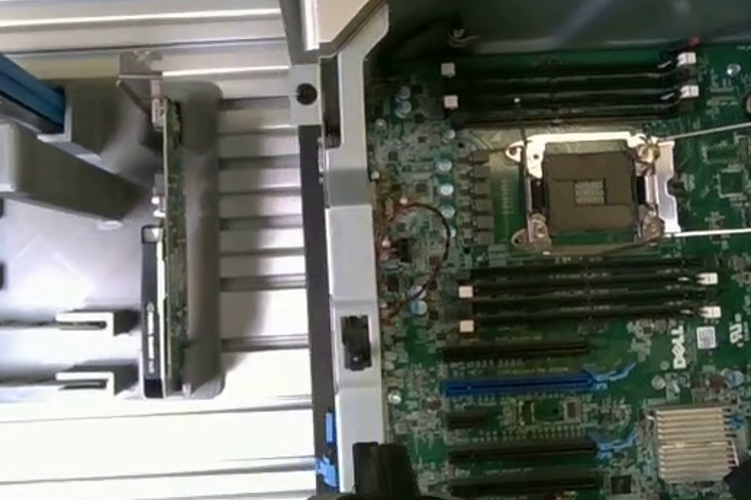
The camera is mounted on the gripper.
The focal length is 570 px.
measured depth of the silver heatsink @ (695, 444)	345 mm.
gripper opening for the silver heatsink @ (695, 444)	46 mm.
